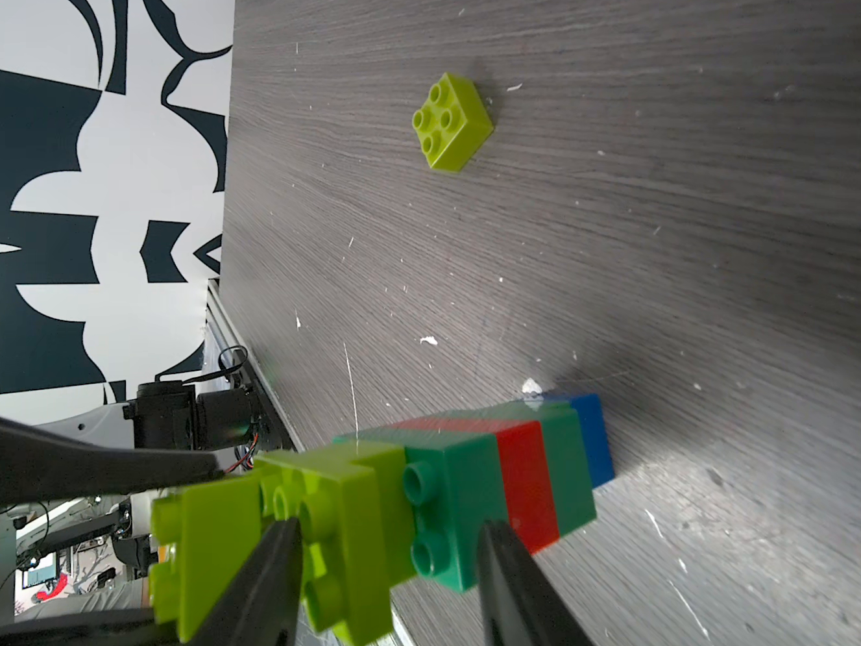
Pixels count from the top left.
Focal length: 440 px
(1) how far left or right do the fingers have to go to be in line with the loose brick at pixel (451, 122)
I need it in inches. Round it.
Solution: right: 1 inch
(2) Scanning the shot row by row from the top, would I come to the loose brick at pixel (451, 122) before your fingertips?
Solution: yes
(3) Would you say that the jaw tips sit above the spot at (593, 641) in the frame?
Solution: yes
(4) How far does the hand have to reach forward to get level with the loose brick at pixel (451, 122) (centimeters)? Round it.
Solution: 16 centimeters
